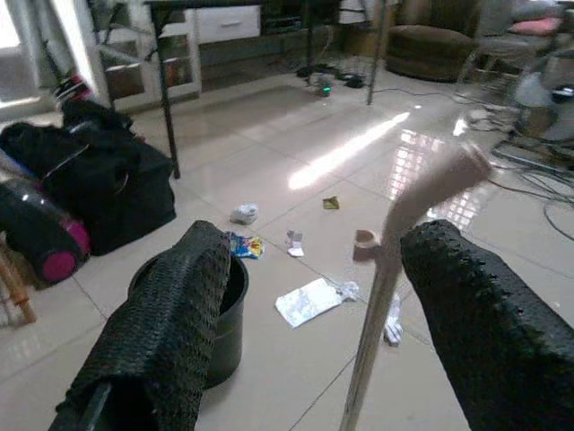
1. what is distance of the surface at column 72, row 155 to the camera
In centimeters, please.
Somewhere near 101.9 cm.
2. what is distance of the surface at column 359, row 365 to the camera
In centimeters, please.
Somewhere near 28.2 cm.
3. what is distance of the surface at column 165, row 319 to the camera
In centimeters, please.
Somewhere near 6.2 cm.
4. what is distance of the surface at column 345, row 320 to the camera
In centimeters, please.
Somewhere near 97.4 cm.
